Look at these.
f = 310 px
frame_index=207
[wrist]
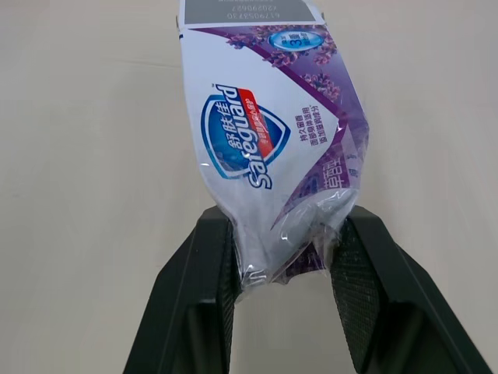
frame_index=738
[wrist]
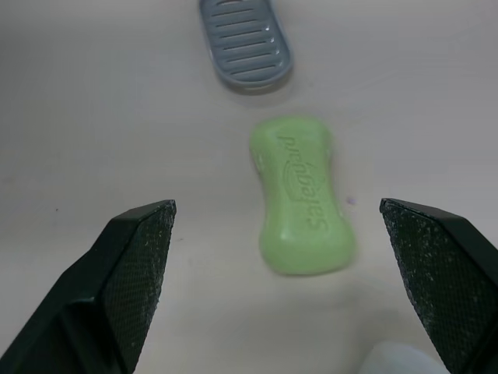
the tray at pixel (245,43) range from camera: 217 mm
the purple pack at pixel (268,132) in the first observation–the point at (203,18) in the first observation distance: 63 mm
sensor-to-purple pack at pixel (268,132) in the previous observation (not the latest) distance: 92 mm
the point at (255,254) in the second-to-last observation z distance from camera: 73 mm
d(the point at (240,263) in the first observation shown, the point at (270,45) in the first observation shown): 83 mm
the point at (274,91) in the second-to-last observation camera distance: 102 mm
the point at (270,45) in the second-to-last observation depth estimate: 113 mm
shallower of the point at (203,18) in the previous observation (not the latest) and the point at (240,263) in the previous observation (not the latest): the point at (240,263) in the previous observation (not the latest)
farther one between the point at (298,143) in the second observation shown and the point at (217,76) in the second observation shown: the point at (217,76) in the second observation shown
